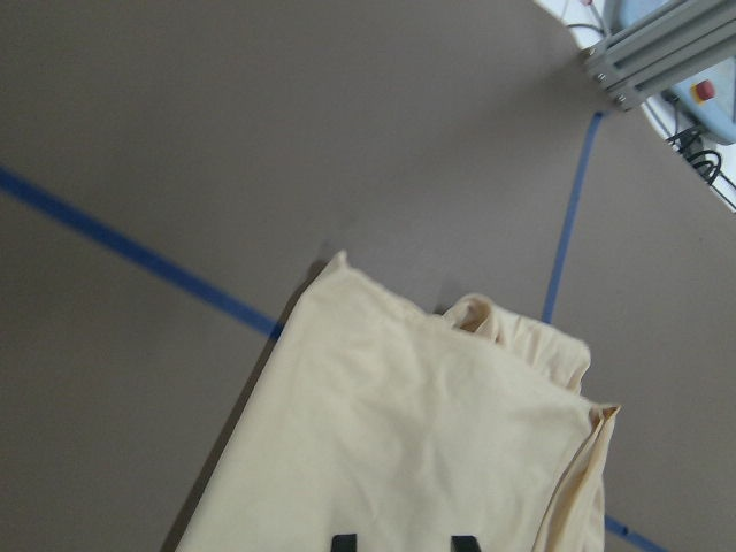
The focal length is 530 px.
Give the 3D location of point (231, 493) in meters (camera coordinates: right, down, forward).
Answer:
(-0.066, 0.103, 0.257)

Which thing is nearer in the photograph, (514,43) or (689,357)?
(514,43)

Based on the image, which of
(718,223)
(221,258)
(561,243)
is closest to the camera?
(221,258)

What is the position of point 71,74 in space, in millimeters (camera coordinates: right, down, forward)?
(-145, -100, 260)

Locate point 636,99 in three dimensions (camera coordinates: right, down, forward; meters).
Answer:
(0.253, -0.170, 0.504)

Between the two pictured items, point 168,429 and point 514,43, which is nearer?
point 168,429

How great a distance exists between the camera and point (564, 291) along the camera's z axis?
422 mm

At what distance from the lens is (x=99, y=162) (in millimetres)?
258

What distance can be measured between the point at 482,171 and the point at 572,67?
0.18m

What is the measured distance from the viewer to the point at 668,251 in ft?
1.70

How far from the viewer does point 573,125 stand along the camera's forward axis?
1.568 feet

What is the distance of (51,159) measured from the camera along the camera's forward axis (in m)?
0.25

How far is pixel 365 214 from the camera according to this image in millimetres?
336

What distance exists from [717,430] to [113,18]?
0.58 m

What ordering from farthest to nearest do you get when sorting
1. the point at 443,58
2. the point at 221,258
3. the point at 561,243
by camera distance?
the point at 561,243 → the point at 443,58 → the point at 221,258

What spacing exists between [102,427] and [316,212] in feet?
0.52

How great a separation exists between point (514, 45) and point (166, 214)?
0.34m

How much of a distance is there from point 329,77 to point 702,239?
441mm

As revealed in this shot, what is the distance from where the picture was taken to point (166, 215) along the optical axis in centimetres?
26.9

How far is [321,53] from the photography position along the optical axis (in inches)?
13.56

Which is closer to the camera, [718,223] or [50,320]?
[50,320]

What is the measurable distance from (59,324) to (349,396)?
0.487 ft

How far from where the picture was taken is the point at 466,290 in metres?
0.37
